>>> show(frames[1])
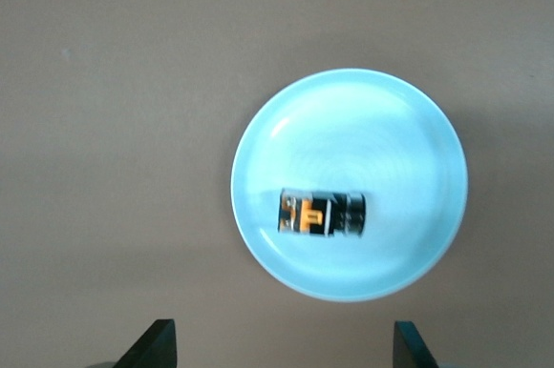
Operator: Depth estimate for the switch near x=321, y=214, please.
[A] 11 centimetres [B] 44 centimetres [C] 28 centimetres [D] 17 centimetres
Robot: [C] 28 centimetres
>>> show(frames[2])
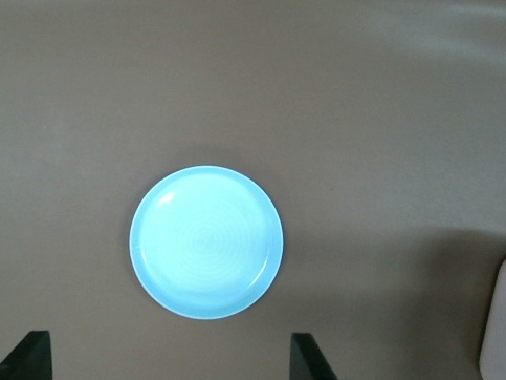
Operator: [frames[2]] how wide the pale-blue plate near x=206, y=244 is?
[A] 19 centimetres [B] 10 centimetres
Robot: [A] 19 centimetres
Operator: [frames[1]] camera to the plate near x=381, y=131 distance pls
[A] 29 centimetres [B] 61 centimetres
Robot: [A] 29 centimetres
